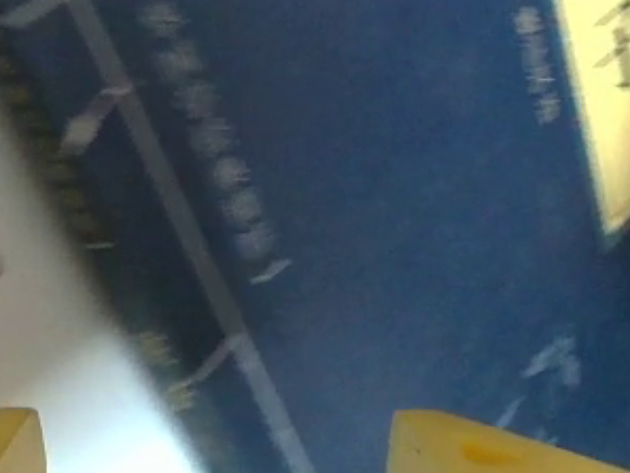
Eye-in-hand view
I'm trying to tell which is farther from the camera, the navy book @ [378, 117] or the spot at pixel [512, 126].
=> the spot at pixel [512, 126]
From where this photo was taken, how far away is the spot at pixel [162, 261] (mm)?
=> 101 millimeters
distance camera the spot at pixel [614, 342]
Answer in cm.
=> 16.9 centimeters
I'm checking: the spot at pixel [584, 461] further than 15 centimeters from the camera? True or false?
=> false
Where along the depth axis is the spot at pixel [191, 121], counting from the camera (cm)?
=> 9.8 centimeters
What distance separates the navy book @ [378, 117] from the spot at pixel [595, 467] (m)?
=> 0.054 meters
